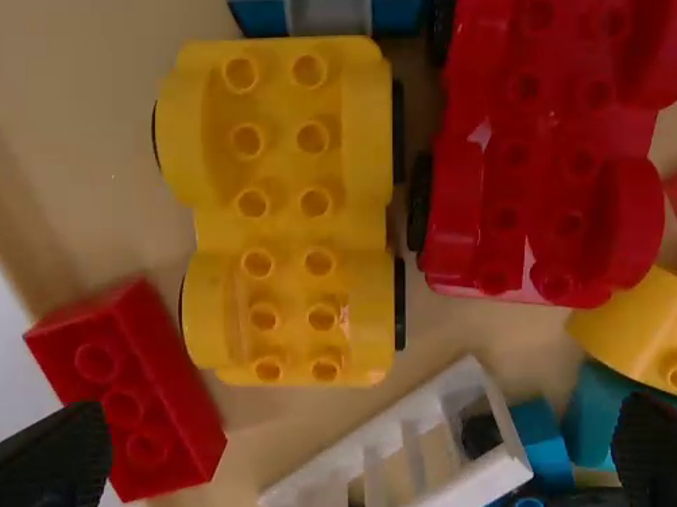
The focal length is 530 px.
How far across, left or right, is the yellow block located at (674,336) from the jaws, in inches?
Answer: Estimate: 3.4 in to the right.
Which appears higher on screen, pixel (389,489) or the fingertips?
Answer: In the picture, the fingertips appear higher than pixel (389,489).
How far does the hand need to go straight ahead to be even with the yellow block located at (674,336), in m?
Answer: Close to 0.049 m.
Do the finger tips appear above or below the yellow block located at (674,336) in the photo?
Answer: The finger tips appear below the yellow block located at (674,336) in the photo.
